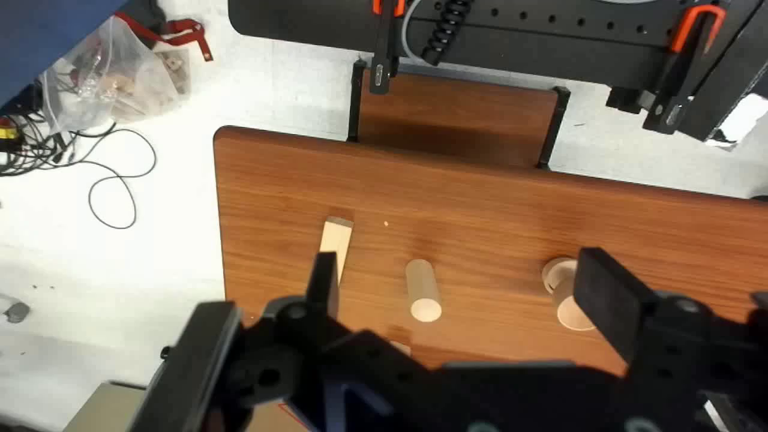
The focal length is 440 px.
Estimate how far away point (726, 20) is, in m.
0.375
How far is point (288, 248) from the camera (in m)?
0.510
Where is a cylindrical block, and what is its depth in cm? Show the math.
Location: (420, 272)
Opposite edges: (419, 259), (427, 322)
Apparent size = sqrt((427 - 419)^2 + (322 - 259)^2) = 64 px
Actual size: about 7.1 cm
Depth = focal length * actual size / apparent size = 440 * 7.1 / 64 = 48.8 cm
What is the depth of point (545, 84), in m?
1.142
